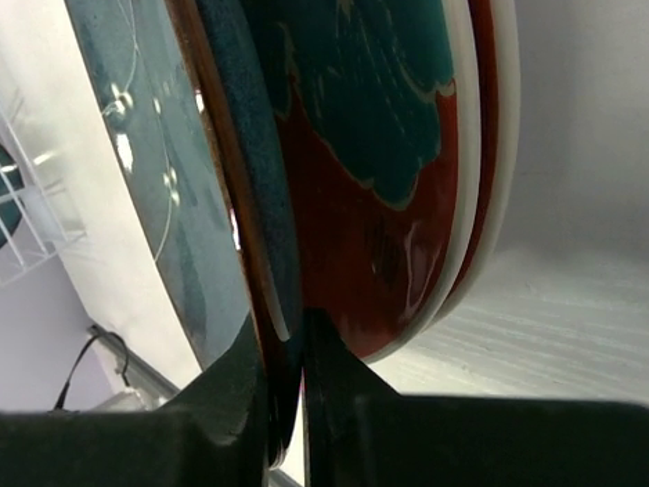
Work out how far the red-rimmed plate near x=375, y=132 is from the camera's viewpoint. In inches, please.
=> approximately 5.2 in
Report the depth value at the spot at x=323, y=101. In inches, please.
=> approximately 5.8 in
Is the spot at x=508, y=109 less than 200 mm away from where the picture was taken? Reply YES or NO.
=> YES
